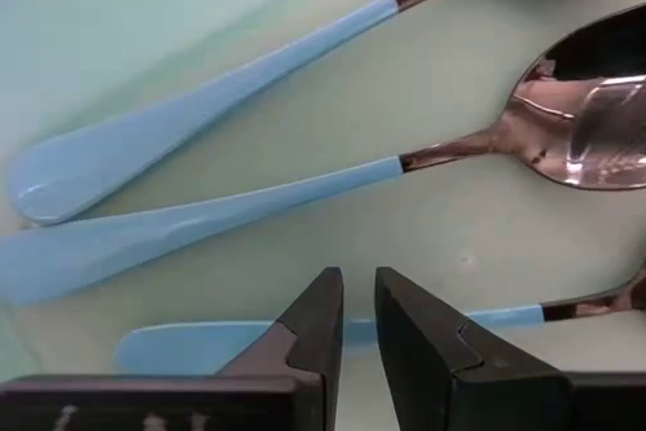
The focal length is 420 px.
Prompt: Distance of the shiny metal-bowled spoon @ (620,121) from the gripper fingertips?
Response: 7.6 centimetres

